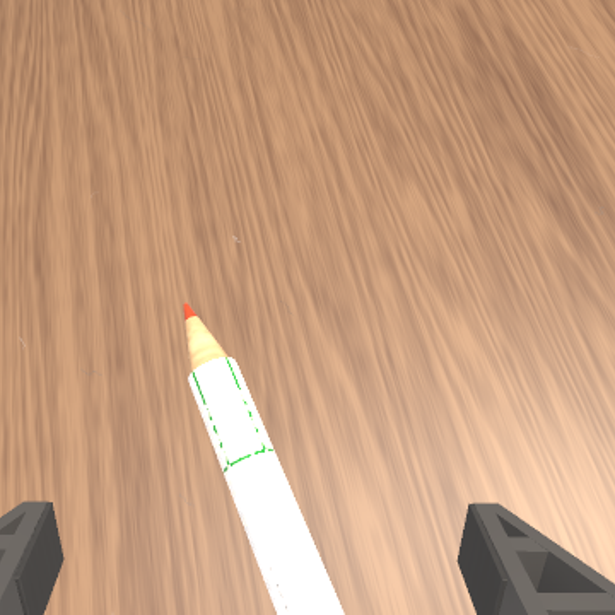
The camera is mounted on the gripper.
Lateral shift needed to align the end effector with point <281, 494> (cm)?
=> 0.6 cm right
Side of point <224, 492> with respect to the end effector: left or right?
=> left
fingertips to the marker, forward component along the tool axis only (cm)?
=> 3.7 cm
Is the closest approach of the TCP's axis to the marker within 4.4 cm? Answer yes or no.
=> yes
